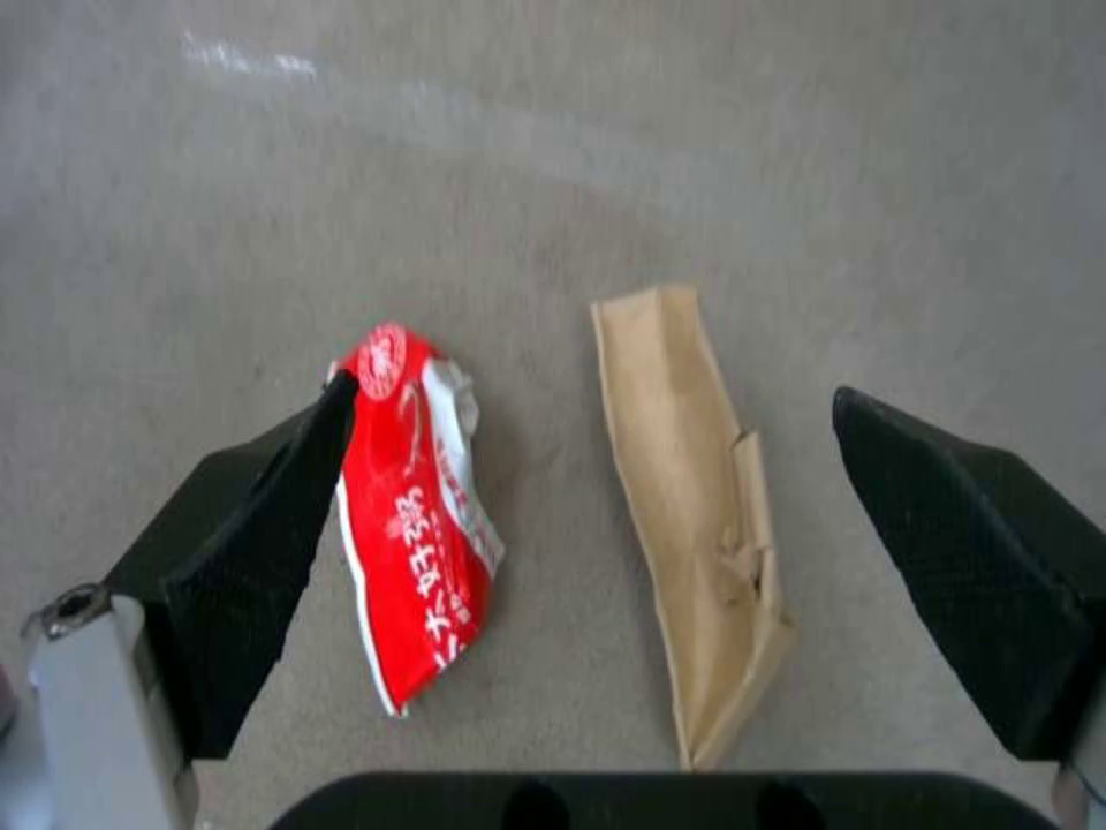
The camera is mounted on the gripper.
[request] Could you tell me whether the tan paper bag would fit into a gap 1 inch wide? Answer in JSON.
[reply] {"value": false}
